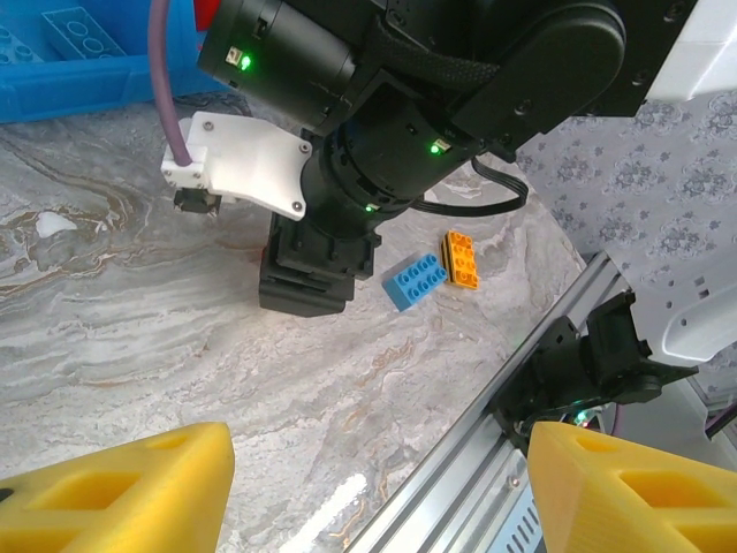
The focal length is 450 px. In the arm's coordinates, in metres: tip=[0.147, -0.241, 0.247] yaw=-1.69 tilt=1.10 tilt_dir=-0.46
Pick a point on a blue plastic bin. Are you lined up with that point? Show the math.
Blue plastic bin: pixel (47, 80)
Spot straight below the gripper: (162, 513)
Offset right in the picture ≈ -0.133 m
Offset up in the picture ≈ 0.229 m
Picture right, in the arm's axes = (cos(yaw), sin(yaw)) = (cos(-1.69), sin(-1.69)) = (-0.119, -0.993)
Picture up, in the arm's axes = (-sin(yaw), cos(yaw)) = (0.993, -0.119)
Move = offset right × picture right + offset up × picture up = -0.133 × (-0.119, -0.993) + 0.229 × (0.993, -0.119) = (0.243, 0.105) m
Goal = tip + move = (0.147, -0.241) + (0.243, 0.105) = (0.390, -0.136) m
Distance to move = √(0.243² + 0.105²) = 0.265 m
Lined up (within 0.02 m)? 0.265 ≥ 0.02, so no
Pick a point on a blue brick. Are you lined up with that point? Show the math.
Blue brick: pixel (423, 275)
Spot straight below the gripper: (162, 513)
Offset right in the picture ≈ 0.185 m
Offset up in the picture ≈ 0.213 m
Picture right, in the arm's axes = (cos(yaw), sin(yaw)) = (cos(-1.69), sin(-1.69)) = (-0.119, -0.993)
Picture up, in the arm's axes = (-sin(yaw), cos(yaw)) = (0.993, -0.119)
Move = offset right × picture right + offset up × picture up = 0.185 × (-0.119, -0.993) + 0.213 × (0.993, -0.119) = (0.189, -0.209) m
Goal = tip + move = (0.147, -0.241) + (0.189, -0.209) = (0.336, -0.450) m
Distance to move = √(0.189² + (-0.209)²) = 0.282 m
Lined up (within 0.02 m)? 0.282 ≥ 0.02, so no
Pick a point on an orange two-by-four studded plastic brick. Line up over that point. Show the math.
Orange two-by-four studded plastic brick: pixel (458, 262)
Spot straight below the gripper: (162, 513)
Offset right in the picture ≈ 0.231 m
Offset up in the picture ≈ 0.243 m
Picture right, in the arm's axes = (cos(yaw), sin(yaw)) = (cos(-1.69), sin(-1.69)) = (-0.119, -0.993)
Picture up, in the arm's axes = (-sin(yaw), cos(yaw)) = (0.993, -0.119)
Move = offset right × picture right + offset up × picture up = 0.231 × (-0.119, -0.993) + 0.243 × (0.993, -0.119) = (0.214, -0.258) m
Goal = tip + move = (0.147, -0.241) + (0.214, -0.258) = (0.361, -0.499) m
Distance to move = √(0.214² + (-0.258)²) = 0.335 m
Lined up before moving (within 0.02 m)? 0.335 ≥ 0.02, so no
